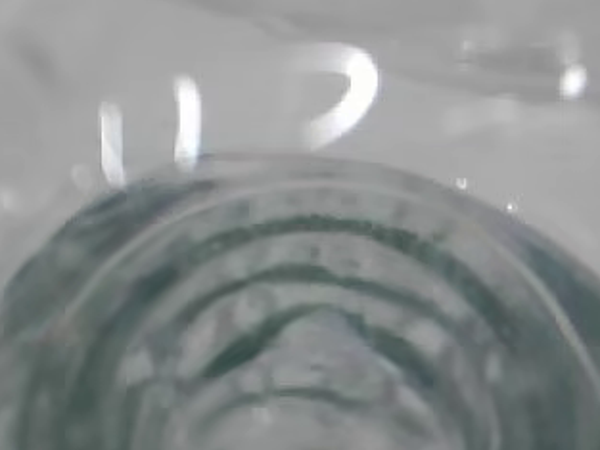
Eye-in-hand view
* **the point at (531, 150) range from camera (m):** 0.399
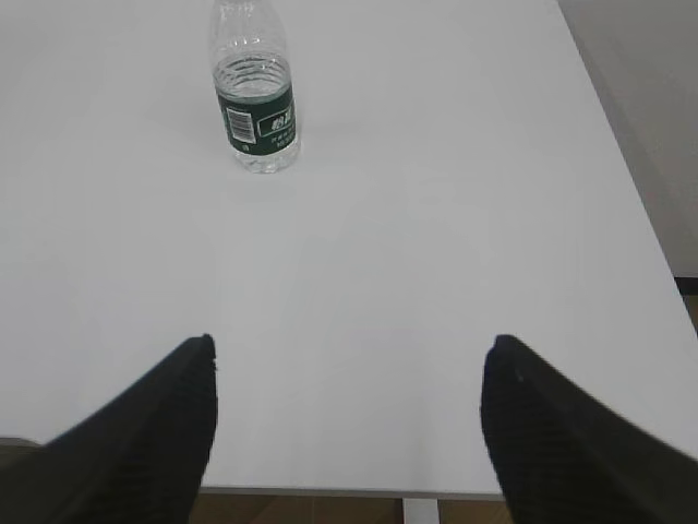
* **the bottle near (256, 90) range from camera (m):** 0.395
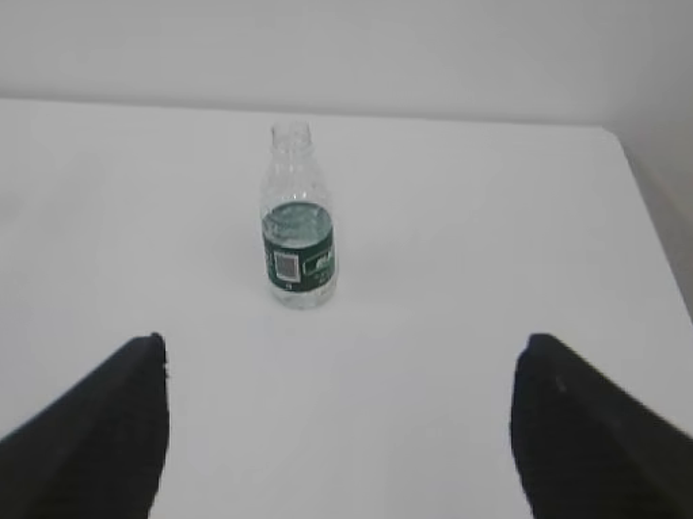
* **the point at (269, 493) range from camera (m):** 0.444
